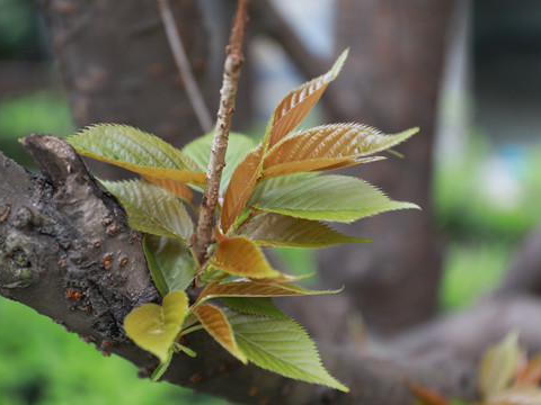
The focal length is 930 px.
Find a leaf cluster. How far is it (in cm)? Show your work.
Location: (244, 227)
Opposite edges: (142, 345), (345, 52)
Size in the image = √((345 - 142)² + (345 - 52)²) = 356 px
Actual size ≈ 13.9 cm
Depth = focal length × actual size / size in the image = 930 × 13.9 / 356 = 36.3 cm
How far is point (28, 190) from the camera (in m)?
0.348
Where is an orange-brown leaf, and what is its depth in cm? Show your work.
Location: (328, 147)
Opposite edges: (264, 161), (416, 131)
Size in the image = √((416 - 264)² + (161 - 131)²) = 155 px
Actual size ≈ 5.9 cm
Depth = focal length × actual size / size in the image = 930 × 5.9 / 155 = 35.4 cm
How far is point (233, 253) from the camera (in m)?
0.339
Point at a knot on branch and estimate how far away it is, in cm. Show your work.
Location: (55, 158)
Opposite edges: (25, 137), (89, 179)
Size in the image = √((89 - 25)² + (179 - 137)²) = 77 px
Actual size ≈ 2.9 cm
Depth = focal length × actual size / size in the image = 930 × 2.9 / 77 = 35.0 cm
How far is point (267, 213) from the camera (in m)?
0.376
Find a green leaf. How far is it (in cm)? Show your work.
Location: (329, 199)
Opposite edges: (259, 198), (417, 206)
Size in the image = √((417 - 259)² + (206 - 198)²) = 158 px
Actual size ≈ 6.2 cm
Depth = focal length × actual size / size in the image = 930 × 6.2 / 158 = 36.5 cm
